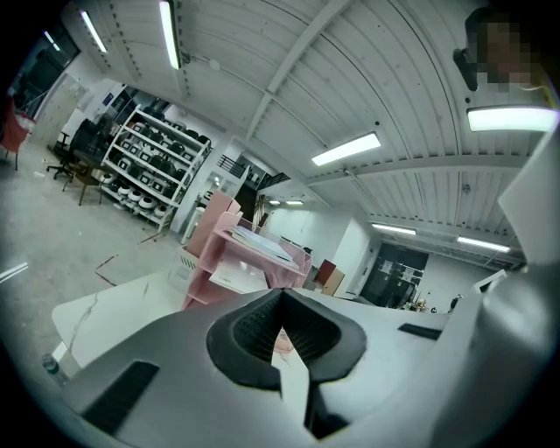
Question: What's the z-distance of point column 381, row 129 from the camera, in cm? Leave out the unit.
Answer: 130.3

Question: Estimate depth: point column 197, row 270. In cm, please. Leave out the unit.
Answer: 24.6

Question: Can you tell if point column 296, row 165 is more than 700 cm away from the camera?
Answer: No.

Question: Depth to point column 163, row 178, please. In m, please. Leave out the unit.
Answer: 2.070

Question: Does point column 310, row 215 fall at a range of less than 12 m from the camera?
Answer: Yes.

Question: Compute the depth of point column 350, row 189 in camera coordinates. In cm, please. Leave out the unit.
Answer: 307.9

